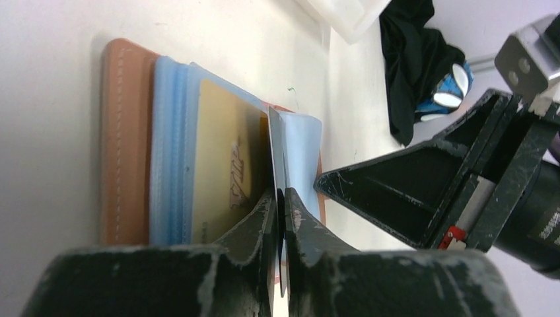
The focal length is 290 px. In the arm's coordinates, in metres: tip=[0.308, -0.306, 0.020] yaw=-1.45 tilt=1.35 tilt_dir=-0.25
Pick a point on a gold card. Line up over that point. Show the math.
Gold card: pixel (232, 171)
Where the gripper would land: (257, 197)
Error right in the picture ~ -0.033 m
Error up in the picture ~ 0.007 m
Picture right, in the arm's axes = (cos(yaw), sin(yaw)) = (cos(-1.45), sin(-1.45)) = (0.121, -0.993)
Picture up, in the arm's axes = (-sin(yaw), cos(yaw)) = (0.993, 0.121)
Move = error right * picture right + error up * picture up = -0.033 * (0.121, -0.993) + 0.007 * (0.993, 0.121) = (0.003, 0.034) m
New position = tip + move = (0.308, -0.306) + (0.003, 0.034) = (0.311, -0.272) m
Length of the move = sqrt(0.003**2 + 0.034**2) = 0.034 m
Lined up to begin with (within 0.02 m)? 0.034 >= 0.02, so no
